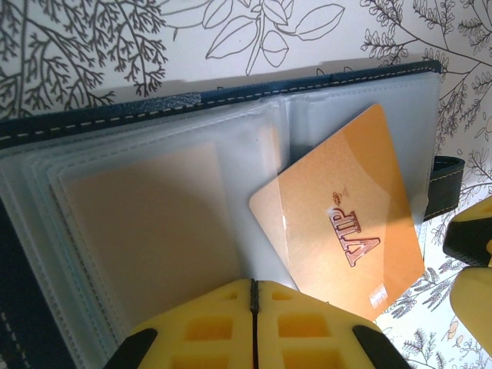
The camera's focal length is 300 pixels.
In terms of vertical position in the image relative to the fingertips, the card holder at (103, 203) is further up.
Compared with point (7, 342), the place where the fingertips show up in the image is higher.
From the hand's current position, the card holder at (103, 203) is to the left.
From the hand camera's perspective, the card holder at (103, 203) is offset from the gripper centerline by 39 mm up.
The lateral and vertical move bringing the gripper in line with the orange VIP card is 26 mm to the right and 20 mm up.
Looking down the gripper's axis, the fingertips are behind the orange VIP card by 14 mm.
